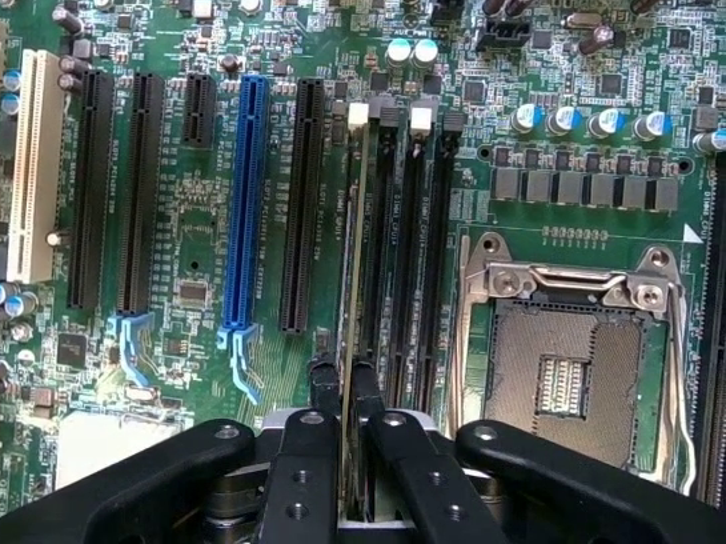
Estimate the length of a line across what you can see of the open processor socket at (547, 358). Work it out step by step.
Physical size ≈ 7.6 cm
Edge pixels: (451, 351), (684, 369)
Apparent size = √((684 − 451)² + (369 − 351)²) = 234 px
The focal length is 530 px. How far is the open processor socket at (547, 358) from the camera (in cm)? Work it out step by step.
Depth = focal length × physical size / apparent size = 530 × 7.6 / 234 = 17.2 cm
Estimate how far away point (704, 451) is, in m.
0.173
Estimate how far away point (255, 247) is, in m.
0.192
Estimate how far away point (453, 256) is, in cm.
18.5
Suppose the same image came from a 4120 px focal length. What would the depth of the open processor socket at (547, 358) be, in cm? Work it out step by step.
Depth = focal length × physical size / apparent size = 4120 × 7.6 / 234 = 133.8 cm
